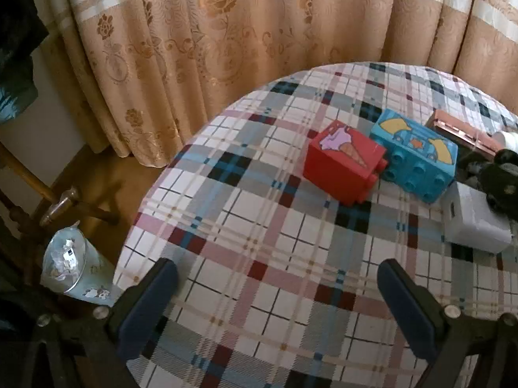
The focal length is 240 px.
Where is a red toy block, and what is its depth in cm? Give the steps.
Pixel: (346, 162)
Endpoints: (310, 141), (375, 182)
Apparent size = √((375 − 310)² + (182 − 141)²) = 77 px
Actual size ≈ 4.3 cm
Depth = focal length × actual size ÷ apparent size = 240 × 4.3 ÷ 77 = 13.4 cm
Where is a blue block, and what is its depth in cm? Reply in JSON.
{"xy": [422, 159], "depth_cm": 12.8}
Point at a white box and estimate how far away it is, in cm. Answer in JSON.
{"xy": [470, 224], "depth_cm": 10.9}
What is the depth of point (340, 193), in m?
0.139
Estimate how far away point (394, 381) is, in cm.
8.1
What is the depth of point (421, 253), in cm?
12.3
